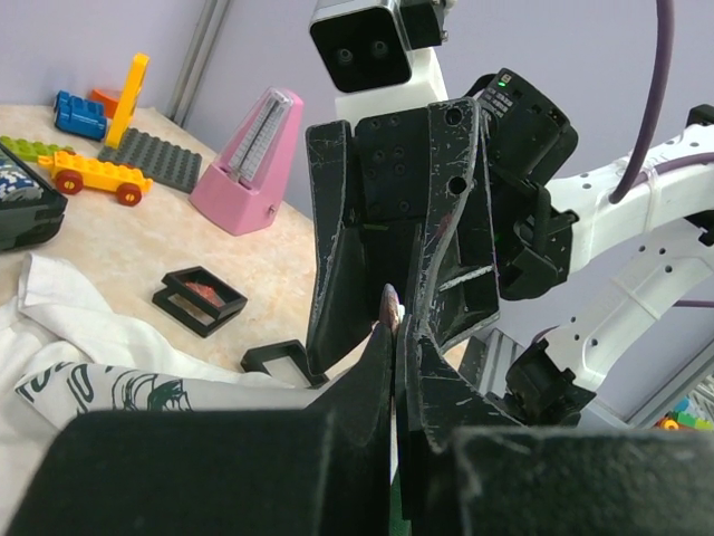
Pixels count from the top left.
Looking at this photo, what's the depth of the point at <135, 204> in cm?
64.4 centimeters
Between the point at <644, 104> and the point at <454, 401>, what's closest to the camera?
The point at <454, 401>
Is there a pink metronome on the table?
Yes, there is.
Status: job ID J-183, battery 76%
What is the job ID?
The job ID is J-183.
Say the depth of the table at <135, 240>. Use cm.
58.6 centimeters
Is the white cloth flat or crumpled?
The white cloth is crumpled.
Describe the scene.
A black gripper is in the foreground, with another robot arm in white and black reaching in from the right. On the light tabletop are a white printed cloth, a pink metronome, small black frame-like boxes and colourful toy bricks. A plain pale wall is behind them.
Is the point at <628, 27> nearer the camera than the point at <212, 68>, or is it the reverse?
The point at <628, 27>
